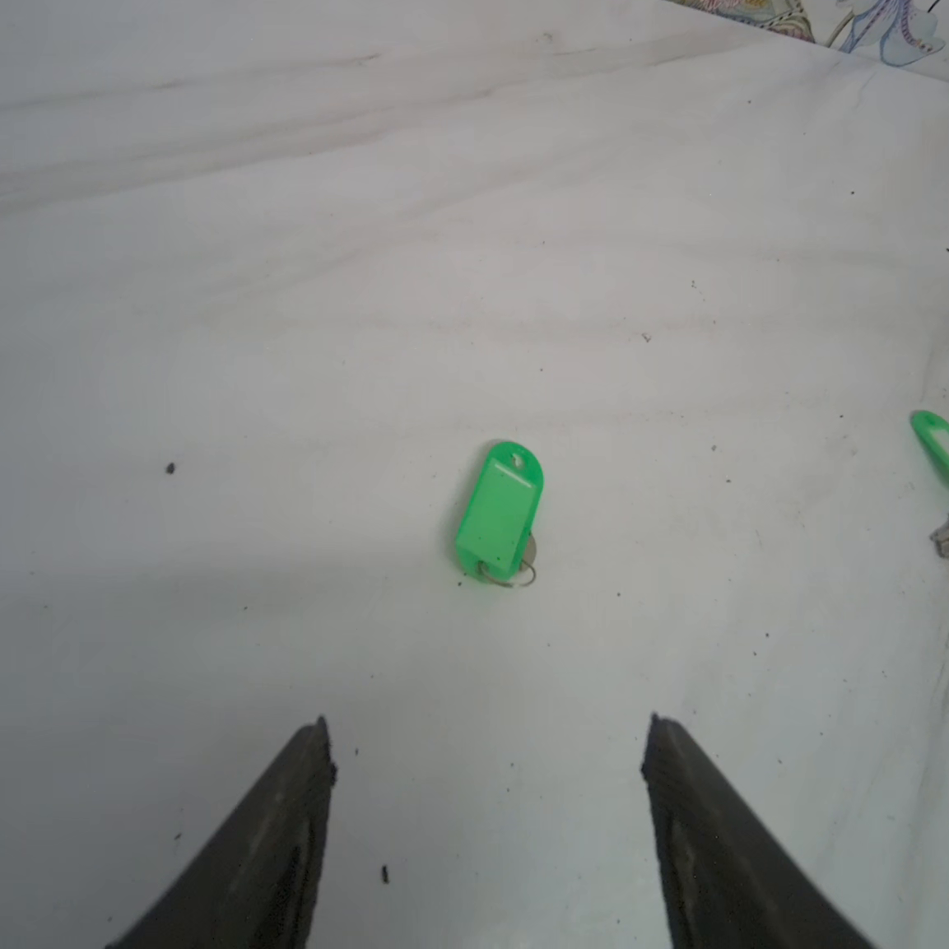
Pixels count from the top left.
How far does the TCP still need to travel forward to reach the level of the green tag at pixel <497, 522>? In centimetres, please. 8.3 centimetres
